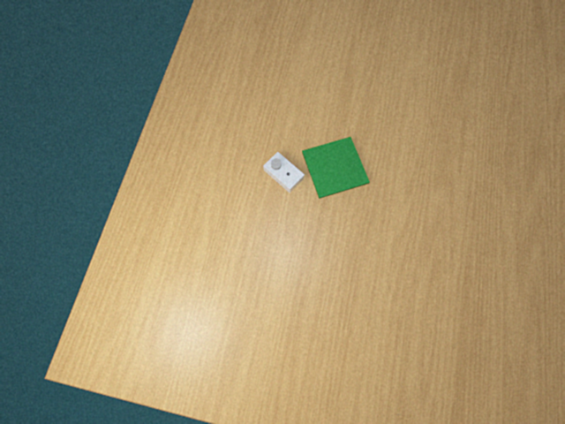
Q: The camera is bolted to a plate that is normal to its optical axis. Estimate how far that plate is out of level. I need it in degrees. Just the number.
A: 16
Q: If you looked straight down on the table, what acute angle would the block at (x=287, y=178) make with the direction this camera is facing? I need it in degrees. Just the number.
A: 47
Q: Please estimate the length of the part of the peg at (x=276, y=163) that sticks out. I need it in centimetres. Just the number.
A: 1.0
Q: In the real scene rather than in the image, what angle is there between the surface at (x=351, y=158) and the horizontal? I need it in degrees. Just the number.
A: 0
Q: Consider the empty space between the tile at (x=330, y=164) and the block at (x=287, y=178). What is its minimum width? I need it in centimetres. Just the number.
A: 1.4
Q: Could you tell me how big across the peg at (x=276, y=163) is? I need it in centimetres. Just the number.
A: 2.0
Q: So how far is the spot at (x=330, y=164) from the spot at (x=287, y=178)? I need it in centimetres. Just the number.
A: 9.1
